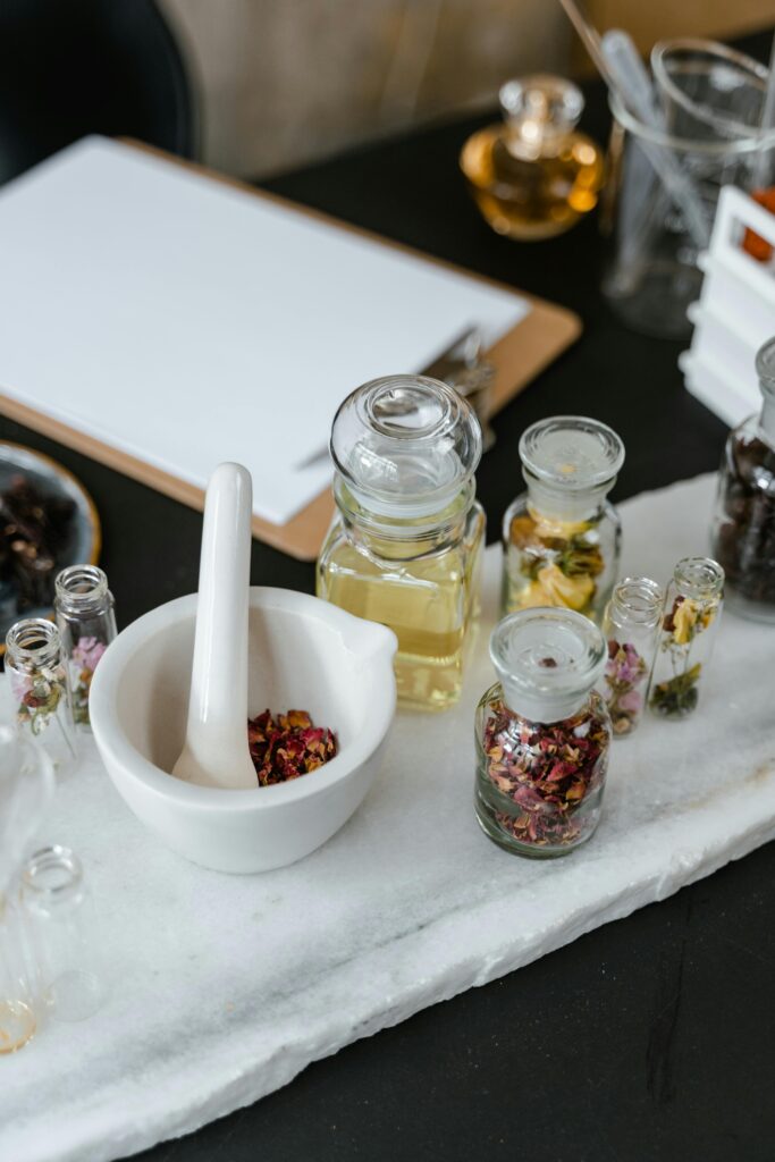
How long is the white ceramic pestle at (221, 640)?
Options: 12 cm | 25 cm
12 cm
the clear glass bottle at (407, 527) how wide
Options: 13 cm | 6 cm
6 cm
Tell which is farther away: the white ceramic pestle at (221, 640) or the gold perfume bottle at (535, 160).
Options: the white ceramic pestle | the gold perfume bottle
the gold perfume bottle
